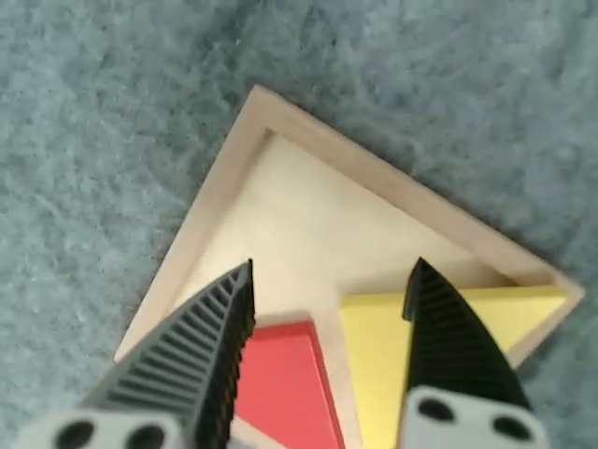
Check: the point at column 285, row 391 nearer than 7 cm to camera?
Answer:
Nope.
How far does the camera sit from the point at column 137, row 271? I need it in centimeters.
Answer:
About 17.3 cm.
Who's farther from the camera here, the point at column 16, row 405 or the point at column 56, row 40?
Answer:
The point at column 16, row 405.
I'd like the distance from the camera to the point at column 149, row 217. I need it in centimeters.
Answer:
About 16.6 cm.
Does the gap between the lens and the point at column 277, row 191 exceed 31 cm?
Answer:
Nope.
